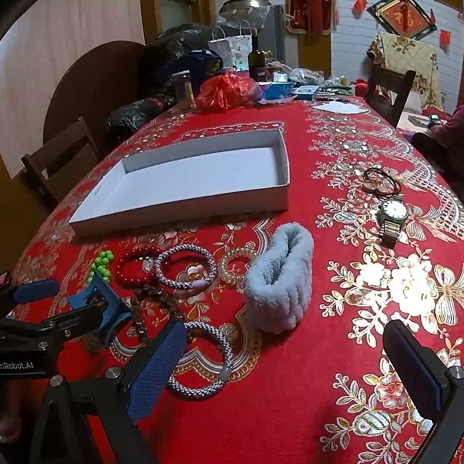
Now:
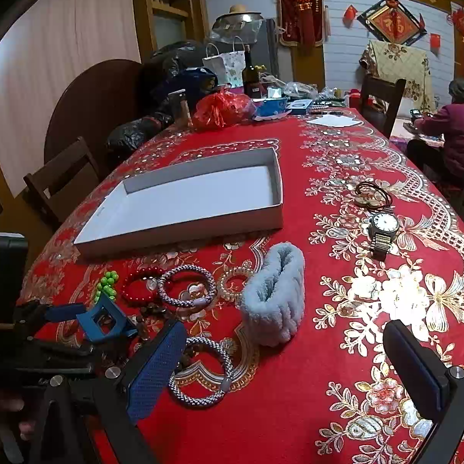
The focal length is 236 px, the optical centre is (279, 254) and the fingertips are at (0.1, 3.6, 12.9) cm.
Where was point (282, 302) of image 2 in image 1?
[290, 286]
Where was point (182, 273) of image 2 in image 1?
[181, 253]
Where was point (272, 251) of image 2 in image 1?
[278, 231]
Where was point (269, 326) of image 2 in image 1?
[275, 311]
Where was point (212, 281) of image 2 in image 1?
[213, 262]
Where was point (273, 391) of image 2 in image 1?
[276, 382]
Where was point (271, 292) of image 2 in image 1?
[278, 275]
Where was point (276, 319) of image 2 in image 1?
[283, 304]
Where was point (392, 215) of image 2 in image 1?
[401, 203]
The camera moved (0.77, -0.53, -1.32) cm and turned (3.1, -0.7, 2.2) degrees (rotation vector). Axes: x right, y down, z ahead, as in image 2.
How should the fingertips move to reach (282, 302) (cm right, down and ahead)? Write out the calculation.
Same point in image 1: (290, 286)
Lens distortion: small
With the camera's turn undone = (290, 286) rotated by (-3.1, 0.7, -2.2) degrees = (294, 299)
Parallax in x = 294 − 282 = 12 px
Pixels from centre = 294 − 279 = 15 px
Depth = (focal length × move right − pixels from centre × move ahead) / parallax = (236 × 0.77 − 15 × (-1.32)) / 12 = (181.72 − (-19.8)) / 12 = 201.52 / 12 = 16.8 cm
Right of the camera = (x − centre x) × depth / focal length = (282 − 279) × 16.8 / 236 = 0.2 cm
Down from the camera = (y − centre y) × depth / focal length = (302 − 254) × 16.8 / 236 = 3.4 cm
Offset = (right, down, depth) − fingertips = (0.2, 3.4, 16.8) − (0.1, 3.6, 12.9) = (0.1, -0.2, 3.9) cm
If I closed now, would that point be between the fingertips? no
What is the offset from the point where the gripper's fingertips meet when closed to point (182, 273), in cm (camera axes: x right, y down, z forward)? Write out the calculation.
Same point in image 1: (181, 253)
Lens distortion: small
With the camera's turn undone = (181, 253) rotated by (-3.1, 0.7, -2.2) degrees = (184, 269)
Parallax in y = 269 − 273 = -4 px, too small to triangulate
Estimated depth ≈ 25.1 cm
Right of the camera ≈ -11.0 cm
Down from the camera ≈ 2.1 cm
Offset = (right, down, depth) − fingertips = (-11.0, 2.1, 25.1) − (0.1, 3.6, 12.9) = (-11.1, -1.5, 12.2) cm
If I closed now, would that point be between the fingertips? no
